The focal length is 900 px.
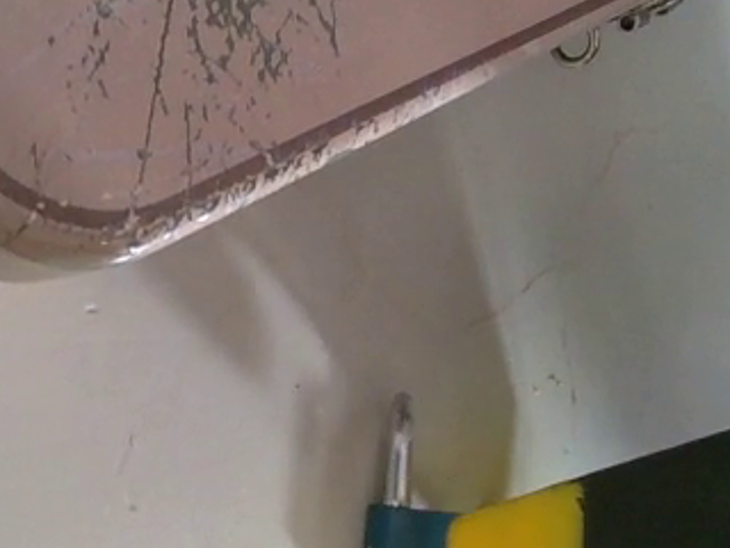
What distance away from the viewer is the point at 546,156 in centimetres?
24.7

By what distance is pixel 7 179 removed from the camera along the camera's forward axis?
0.06 metres

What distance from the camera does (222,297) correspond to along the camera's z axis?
17.5cm

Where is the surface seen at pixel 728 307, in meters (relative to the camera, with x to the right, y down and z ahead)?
(0.117, 0.011, 0.305)

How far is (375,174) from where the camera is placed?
0.20 meters

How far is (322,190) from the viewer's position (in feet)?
0.64

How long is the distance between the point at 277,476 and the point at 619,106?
0.512 feet

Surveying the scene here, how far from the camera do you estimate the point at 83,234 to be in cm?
6.8

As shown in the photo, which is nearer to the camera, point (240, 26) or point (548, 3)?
point (240, 26)

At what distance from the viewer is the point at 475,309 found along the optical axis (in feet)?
0.73

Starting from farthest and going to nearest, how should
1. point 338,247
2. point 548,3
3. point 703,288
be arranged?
1. point 703,288
2. point 338,247
3. point 548,3

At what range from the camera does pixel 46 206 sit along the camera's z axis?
66 mm

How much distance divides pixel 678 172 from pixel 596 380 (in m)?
0.08

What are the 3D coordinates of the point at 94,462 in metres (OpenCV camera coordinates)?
(-0.048, 0.033, 0.153)

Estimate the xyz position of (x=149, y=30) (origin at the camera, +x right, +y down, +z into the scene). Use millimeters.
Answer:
(-18, -20, 73)

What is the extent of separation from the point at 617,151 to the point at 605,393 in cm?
6.9

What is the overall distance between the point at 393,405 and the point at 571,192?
8.7 centimetres

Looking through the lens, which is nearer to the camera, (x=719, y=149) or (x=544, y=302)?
(x=544, y=302)

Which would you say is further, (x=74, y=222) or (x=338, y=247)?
(x=338, y=247)

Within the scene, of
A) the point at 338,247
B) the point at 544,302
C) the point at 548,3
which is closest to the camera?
the point at 548,3

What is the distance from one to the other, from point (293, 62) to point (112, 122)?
2.0cm

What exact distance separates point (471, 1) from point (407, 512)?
0.12 metres

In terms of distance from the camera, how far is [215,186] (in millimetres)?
76
